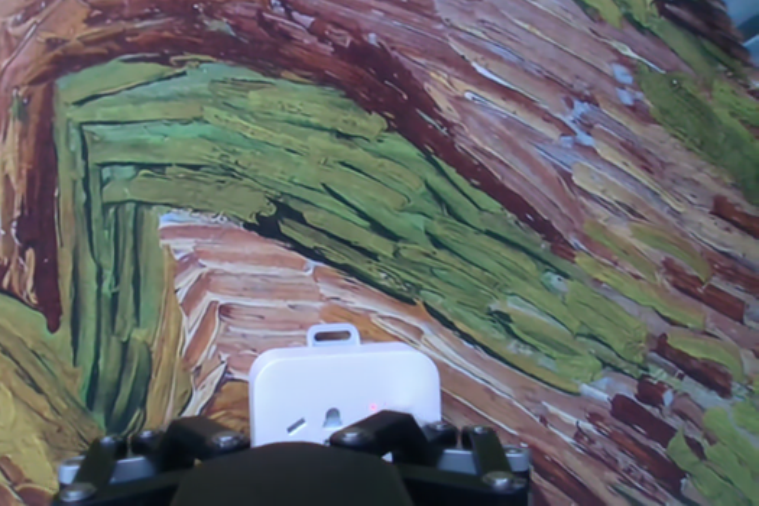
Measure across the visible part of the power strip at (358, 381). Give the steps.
Actual size ~ 7.2 cm
Edges: (250, 387), (439, 378)
Apparent size = sqrt((439 - 250)**2 + (387 - 378)**2) = 189 px
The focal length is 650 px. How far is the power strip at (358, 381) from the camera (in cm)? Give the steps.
Distance from the camera = focal length * actual size / apparent size = 650 * 7.2 / 189 = 24.8 cm
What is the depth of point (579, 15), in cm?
29.3
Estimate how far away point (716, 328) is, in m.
0.30
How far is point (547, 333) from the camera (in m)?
0.29
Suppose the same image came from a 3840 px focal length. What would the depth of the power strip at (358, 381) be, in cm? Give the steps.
Distance from the camera = focal length * actual size / apparent size = 3840 * 7.2 / 189 = 146.3 cm
